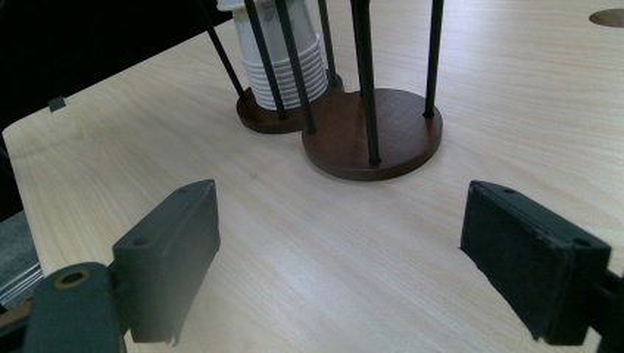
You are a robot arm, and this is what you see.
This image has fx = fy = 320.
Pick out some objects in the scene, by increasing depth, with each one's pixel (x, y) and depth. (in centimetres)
brown wooden cup holder: [370, 133], 19.7 cm
white paper cup: [303, 33], 25.8 cm

